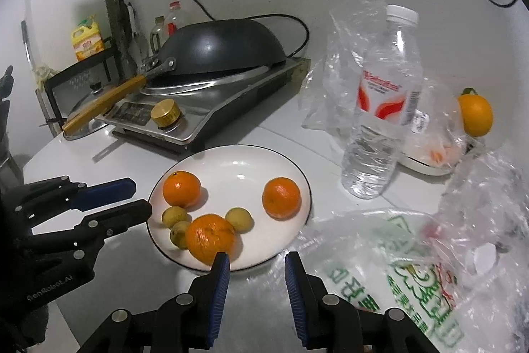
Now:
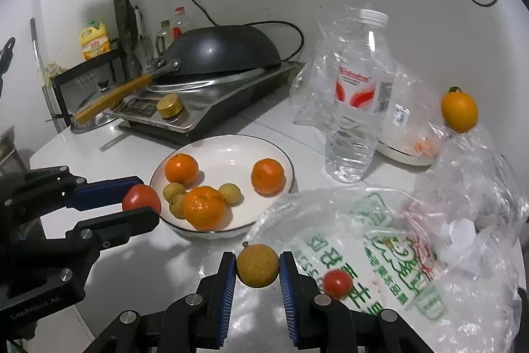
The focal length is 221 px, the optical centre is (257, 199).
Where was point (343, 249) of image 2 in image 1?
[365, 280]
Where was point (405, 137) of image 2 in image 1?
[425, 146]
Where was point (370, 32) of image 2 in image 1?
[398, 32]
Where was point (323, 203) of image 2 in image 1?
[345, 230]
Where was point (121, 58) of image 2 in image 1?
[114, 57]
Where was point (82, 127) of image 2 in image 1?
[75, 133]
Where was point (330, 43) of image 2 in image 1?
[347, 40]
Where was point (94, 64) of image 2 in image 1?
[87, 65]
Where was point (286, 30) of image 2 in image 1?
[290, 24]
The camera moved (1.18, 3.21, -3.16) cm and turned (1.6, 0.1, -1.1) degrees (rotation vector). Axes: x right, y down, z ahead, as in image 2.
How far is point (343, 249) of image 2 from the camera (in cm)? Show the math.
In image 1: (365, 280)
Lens distortion: too large to triangulate
Depth ~ 21.6 cm
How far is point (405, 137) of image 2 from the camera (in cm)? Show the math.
In image 1: (425, 146)
Lens distortion: too large to triangulate
Depth ~ 27.9 cm
